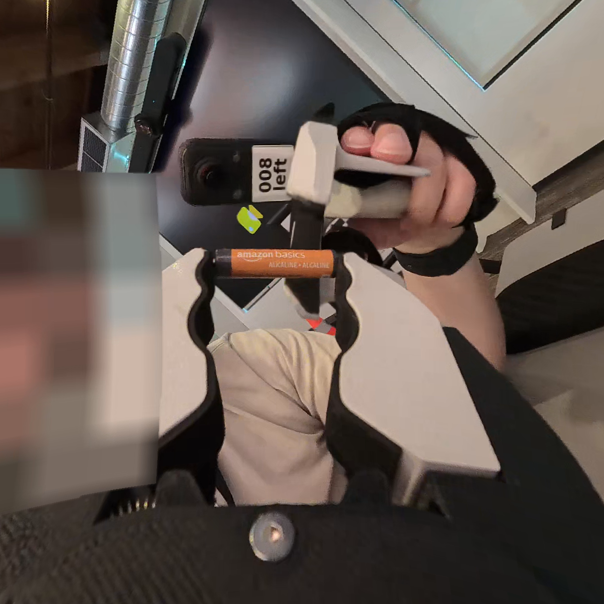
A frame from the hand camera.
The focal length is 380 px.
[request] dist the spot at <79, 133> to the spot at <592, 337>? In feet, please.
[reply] I'd say 15.0 feet.
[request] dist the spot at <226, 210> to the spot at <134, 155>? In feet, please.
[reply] I'd say 1.9 feet.
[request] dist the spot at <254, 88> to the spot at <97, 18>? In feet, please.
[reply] I'd say 8.1 feet.
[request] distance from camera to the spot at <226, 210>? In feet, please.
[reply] About 6.4 feet from the camera.
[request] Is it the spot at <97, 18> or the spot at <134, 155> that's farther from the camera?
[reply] The spot at <97, 18> sits farther back.
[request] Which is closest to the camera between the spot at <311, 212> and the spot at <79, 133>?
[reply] The spot at <311, 212> is closest.
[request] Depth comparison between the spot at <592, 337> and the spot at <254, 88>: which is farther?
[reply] The spot at <254, 88> is the farther one.
